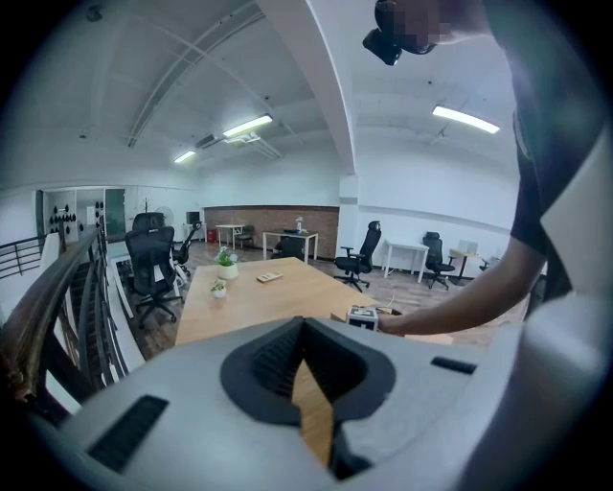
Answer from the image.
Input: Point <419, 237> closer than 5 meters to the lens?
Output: Yep
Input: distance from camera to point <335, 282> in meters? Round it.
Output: 0.8 meters
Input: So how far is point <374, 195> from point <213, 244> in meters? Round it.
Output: 5.2 meters
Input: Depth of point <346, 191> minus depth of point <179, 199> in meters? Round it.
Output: -1.0 meters
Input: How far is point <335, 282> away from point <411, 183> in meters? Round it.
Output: 3.2 meters
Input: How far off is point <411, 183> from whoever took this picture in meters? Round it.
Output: 2.6 meters
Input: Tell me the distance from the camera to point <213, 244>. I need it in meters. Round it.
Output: 4.6 meters
